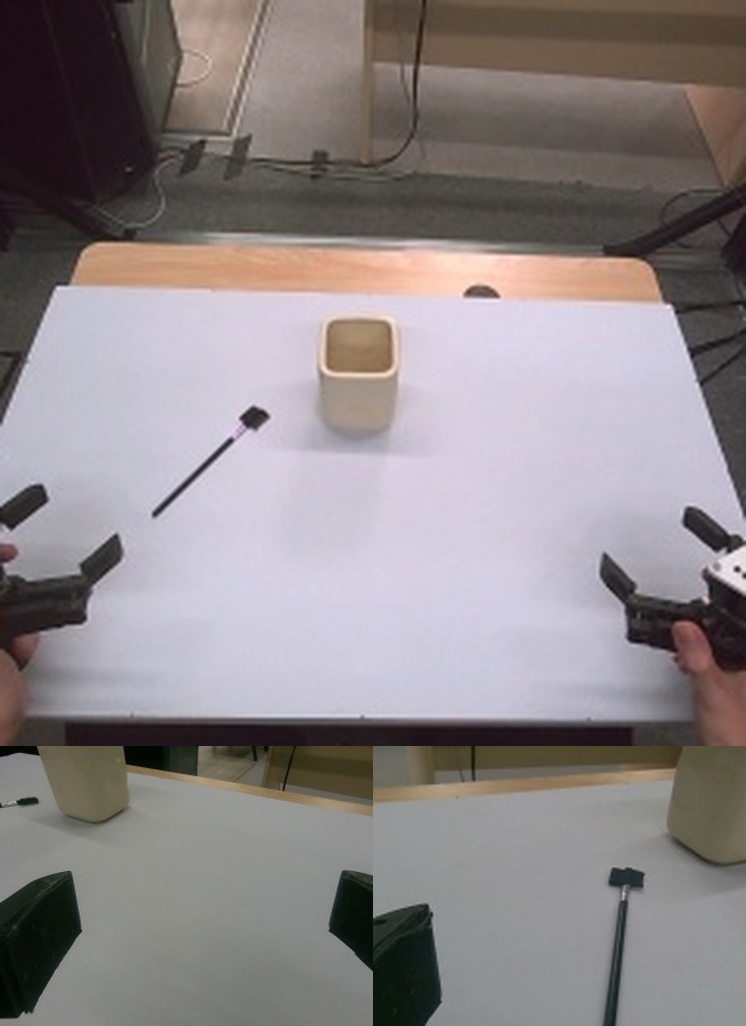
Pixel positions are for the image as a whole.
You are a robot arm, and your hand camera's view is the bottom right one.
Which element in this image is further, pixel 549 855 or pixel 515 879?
pixel 549 855

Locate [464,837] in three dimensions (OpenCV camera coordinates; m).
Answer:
(-0.077, -0.039, 0.357)

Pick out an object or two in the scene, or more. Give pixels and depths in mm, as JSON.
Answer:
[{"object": "cup", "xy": [738, 783], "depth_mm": 298}, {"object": "brush", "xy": [617, 947], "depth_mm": 240}]

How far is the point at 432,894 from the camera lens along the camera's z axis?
0.285 metres

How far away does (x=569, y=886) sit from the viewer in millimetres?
302

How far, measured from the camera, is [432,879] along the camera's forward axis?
0.299 meters

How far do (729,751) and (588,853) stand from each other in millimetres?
131

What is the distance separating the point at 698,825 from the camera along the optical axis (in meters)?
0.338

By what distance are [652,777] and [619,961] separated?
0.432m

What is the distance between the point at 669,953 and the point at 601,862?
111 mm

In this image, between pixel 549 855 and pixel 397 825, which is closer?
pixel 549 855

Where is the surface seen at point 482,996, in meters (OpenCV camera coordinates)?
(-0.038, 0.055, 0.211)

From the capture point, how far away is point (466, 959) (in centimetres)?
23.3

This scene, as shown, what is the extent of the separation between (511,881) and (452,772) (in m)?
1.468

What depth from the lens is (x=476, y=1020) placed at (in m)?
0.199

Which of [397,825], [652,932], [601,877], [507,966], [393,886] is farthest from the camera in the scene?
[397,825]

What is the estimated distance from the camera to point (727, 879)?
323 millimetres

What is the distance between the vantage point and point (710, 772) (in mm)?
316
